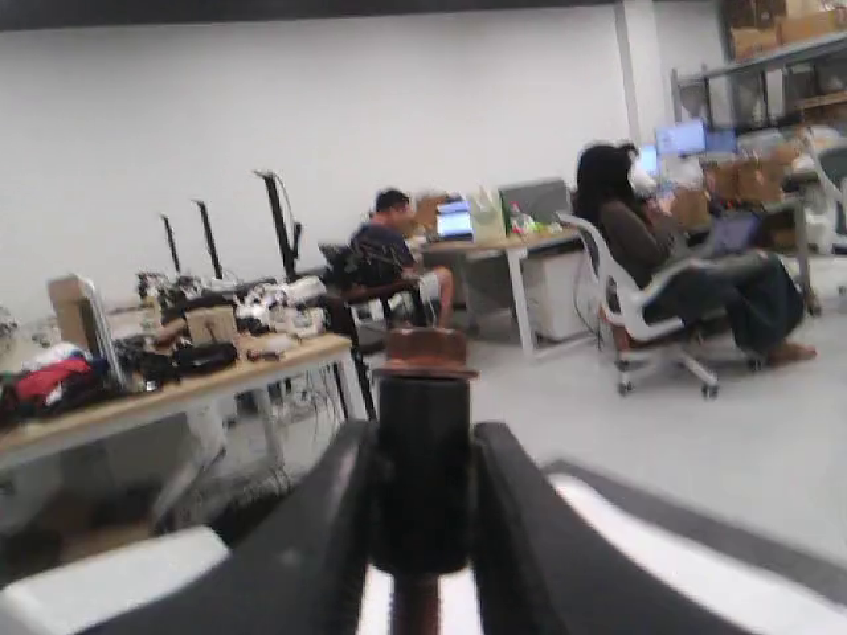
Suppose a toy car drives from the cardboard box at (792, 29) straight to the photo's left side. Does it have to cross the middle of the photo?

yes

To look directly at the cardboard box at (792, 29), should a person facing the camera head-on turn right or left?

left

